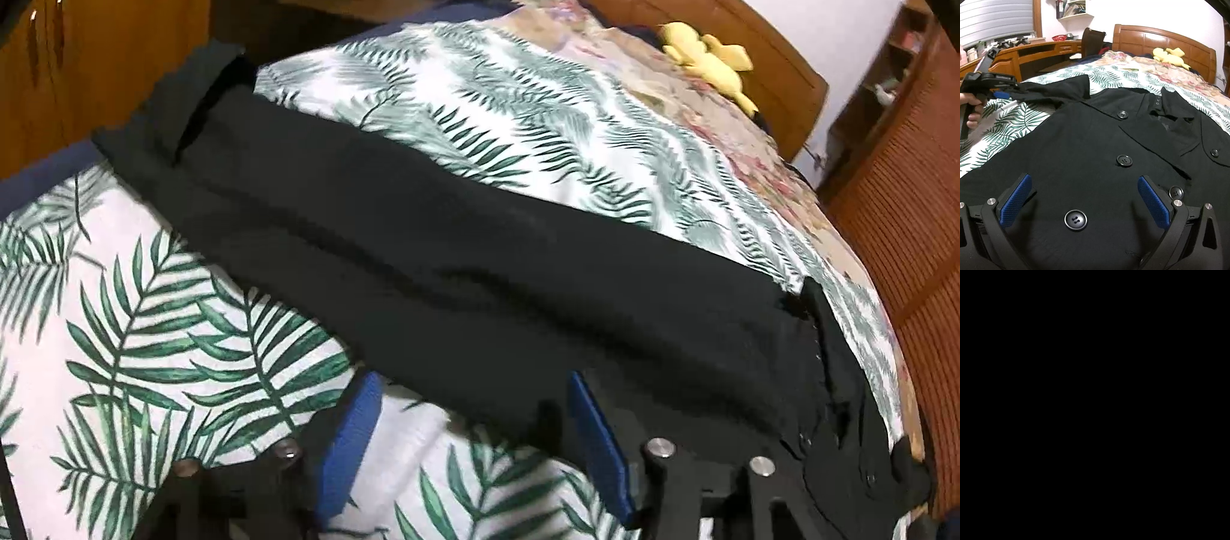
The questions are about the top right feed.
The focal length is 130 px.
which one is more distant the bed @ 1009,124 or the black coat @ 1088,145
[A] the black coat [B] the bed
[B]
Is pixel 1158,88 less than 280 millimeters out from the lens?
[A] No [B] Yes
[A]
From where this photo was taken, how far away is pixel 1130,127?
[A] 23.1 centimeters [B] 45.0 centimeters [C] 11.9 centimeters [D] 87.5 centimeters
[A]
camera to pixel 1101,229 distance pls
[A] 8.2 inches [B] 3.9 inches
[B]
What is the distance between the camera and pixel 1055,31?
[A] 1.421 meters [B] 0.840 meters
[A]
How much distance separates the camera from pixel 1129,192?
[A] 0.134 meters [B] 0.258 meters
[A]
